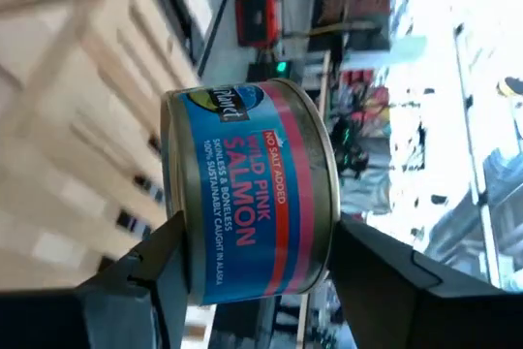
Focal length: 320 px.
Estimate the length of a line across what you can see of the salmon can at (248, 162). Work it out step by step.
Physical size ≈ 7.0 cm
Edges: (240, 84), (263, 296)
Apparent size = √((263 − 240)² + (296 − 84)²) = 213 px
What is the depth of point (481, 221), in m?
3.408
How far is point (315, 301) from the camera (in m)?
3.023
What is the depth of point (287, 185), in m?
0.090
